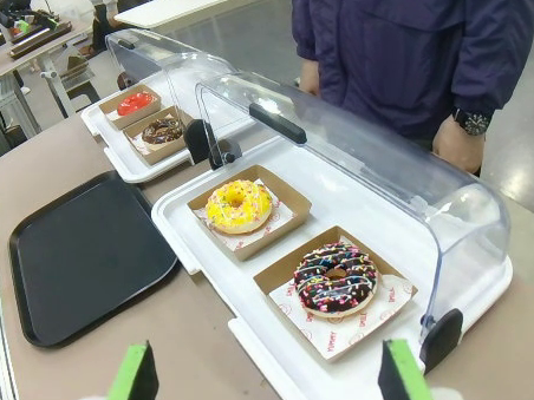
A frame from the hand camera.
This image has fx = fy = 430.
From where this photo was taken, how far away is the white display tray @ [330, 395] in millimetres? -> 393 mm
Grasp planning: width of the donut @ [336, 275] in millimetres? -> 88 mm
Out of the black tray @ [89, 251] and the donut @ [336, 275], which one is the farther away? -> The black tray
